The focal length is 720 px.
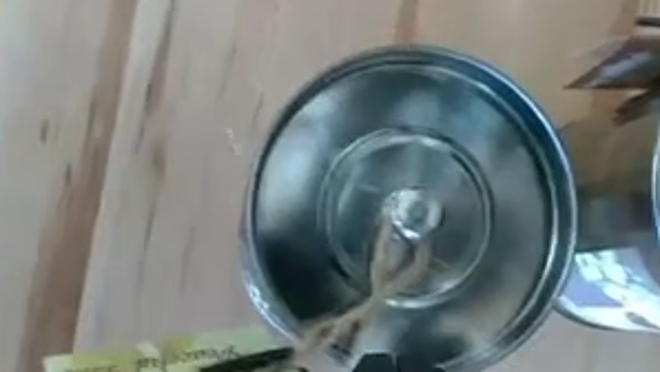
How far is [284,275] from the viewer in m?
0.157

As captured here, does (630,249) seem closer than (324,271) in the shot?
No

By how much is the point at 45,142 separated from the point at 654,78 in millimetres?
186

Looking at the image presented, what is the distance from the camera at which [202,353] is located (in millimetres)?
153

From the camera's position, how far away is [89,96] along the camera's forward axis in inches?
9.59

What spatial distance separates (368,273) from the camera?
16.1 centimetres

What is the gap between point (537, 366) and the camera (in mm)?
251

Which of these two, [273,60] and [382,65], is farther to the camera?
[273,60]

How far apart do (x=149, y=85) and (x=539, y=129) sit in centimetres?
13.6

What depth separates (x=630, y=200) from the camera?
0.594ft

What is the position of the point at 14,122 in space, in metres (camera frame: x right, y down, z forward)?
(-0.104, -0.020, 0.239)

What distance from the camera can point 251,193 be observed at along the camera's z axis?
0.518 ft

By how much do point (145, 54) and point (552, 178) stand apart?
0.145m

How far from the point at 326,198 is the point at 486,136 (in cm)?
4.0

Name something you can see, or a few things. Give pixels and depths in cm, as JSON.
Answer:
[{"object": "silver holder", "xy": [413, 235], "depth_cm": 16.4}]

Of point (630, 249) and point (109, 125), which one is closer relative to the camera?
point (630, 249)

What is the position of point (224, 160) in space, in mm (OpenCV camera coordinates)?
(-36, -8, 246)

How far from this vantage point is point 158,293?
0.237 m
